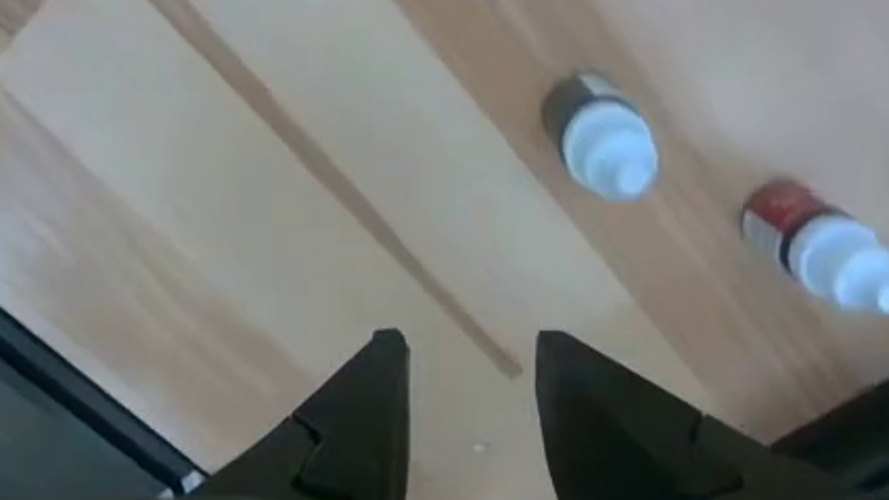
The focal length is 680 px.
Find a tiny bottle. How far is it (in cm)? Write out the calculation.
Position in the image: (821, 243)
Edge pixels: (805, 286), (850, 218)
Size in pixels = sqrt((850 - 805)**2 + (286 - 218)**2) = 82 px
Physical size ~ 1.8 cm
Depth = focal length * physical size / size in pixels = 680 * 1.8 / 82 = 14.9 cm
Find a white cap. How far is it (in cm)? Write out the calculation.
Position in the image: (607, 143)
Edge pixels: (575, 115), (647, 187)
Size in pixels = sqrt((647 - 575)**2 + (187 - 115)**2) = 102 px
Physical size ~ 2.1 cm
Depth = focal length * physical size / size in pixels = 680 * 2.1 / 102 = 14.0 cm
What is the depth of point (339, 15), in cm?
15.7
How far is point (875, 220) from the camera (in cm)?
17.8
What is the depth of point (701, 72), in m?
0.162
